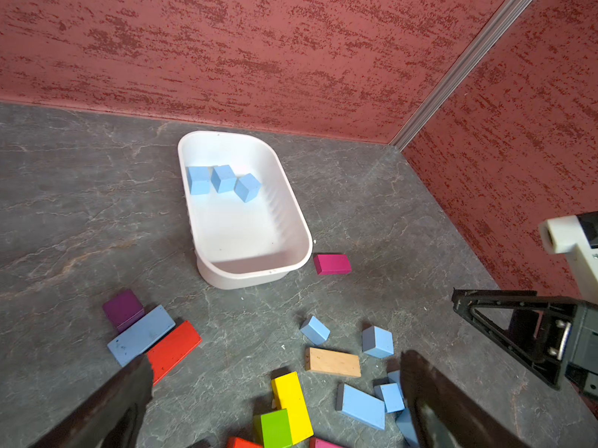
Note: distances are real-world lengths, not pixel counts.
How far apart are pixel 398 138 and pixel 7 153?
2.960ft

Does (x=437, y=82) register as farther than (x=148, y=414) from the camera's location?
Yes

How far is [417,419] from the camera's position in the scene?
89 millimetres

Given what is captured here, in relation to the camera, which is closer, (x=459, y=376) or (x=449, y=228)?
(x=459, y=376)

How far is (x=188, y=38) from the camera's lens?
0.39 meters

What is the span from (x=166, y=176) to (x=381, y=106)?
0.57 meters

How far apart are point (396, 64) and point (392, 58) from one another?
2.4 centimetres

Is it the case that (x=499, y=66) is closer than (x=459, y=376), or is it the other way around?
(x=459, y=376)

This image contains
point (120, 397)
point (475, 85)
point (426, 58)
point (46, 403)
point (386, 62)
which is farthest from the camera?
point (475, 85)

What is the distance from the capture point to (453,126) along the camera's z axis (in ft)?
2.40

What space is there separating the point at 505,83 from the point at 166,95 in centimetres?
75.5

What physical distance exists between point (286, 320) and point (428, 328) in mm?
269

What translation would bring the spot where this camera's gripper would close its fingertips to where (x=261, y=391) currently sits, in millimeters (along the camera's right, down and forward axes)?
(-37, 133, 197)

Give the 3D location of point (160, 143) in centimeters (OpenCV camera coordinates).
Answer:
(-24.8, -13.5, 42.7)

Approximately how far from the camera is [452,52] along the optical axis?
0.65 m

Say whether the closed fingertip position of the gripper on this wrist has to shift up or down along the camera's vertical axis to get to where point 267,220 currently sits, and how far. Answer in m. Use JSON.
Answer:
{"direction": "up", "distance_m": 0.055}

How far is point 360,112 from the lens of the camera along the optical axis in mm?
685

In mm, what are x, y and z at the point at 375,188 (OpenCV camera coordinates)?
(185, -82, 641)

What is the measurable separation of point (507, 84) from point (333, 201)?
490 millimetres

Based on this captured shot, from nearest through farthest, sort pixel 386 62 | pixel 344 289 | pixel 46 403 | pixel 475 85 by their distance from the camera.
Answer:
pixel 46 403
pixel 344 289
pixel 386 62
pixel 475 85

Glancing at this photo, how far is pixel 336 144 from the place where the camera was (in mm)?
680

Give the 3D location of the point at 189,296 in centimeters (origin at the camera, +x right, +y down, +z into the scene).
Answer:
(-14.1, 8.7, 31.3)

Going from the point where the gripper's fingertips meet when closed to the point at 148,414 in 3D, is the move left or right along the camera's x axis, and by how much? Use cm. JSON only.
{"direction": "left", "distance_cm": 14.0}

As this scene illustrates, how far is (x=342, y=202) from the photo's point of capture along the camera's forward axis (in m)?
0.55

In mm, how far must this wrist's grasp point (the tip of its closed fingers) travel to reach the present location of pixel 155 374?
222

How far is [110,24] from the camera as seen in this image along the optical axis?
13.28 inches

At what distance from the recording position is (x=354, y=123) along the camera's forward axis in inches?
27.98
